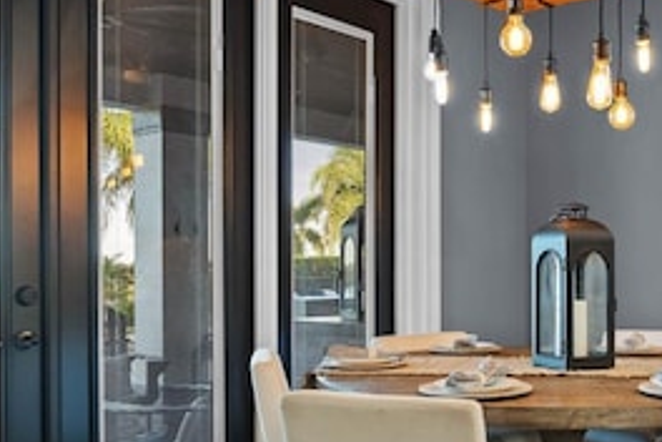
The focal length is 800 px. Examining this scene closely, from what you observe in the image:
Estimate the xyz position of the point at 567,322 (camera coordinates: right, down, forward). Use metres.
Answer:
(0.70, 0.30, 2.25)

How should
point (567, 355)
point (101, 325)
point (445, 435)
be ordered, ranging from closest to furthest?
point (445, 435)
point (567, 355)
point (101, 325)

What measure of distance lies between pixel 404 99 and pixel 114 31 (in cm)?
139

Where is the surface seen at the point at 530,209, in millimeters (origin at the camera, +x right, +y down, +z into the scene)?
(1125, -64, 4369)

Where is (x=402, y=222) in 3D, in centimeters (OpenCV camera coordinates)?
(35, 1, 375)

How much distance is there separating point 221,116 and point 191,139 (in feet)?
0.47

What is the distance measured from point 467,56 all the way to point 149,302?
2092 mm

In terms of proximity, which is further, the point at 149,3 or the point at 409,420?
the point at 149,3

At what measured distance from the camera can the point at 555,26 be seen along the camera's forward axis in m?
4.37

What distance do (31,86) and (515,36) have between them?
57.4 inches

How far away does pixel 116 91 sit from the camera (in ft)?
9.42

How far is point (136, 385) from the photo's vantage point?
2.88m

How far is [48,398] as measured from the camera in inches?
103

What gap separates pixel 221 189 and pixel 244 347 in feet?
1.97

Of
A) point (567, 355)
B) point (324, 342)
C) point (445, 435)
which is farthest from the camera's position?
point (324, 342)

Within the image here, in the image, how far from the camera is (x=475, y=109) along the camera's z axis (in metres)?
4.09

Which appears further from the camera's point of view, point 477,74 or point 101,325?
point 477,74

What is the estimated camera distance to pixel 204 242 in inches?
121

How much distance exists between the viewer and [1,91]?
2569 millimetres

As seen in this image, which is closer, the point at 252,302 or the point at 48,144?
the point at 48,144

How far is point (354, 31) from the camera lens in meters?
3.64

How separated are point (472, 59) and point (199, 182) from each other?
1732 mm

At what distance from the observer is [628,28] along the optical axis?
158 inches
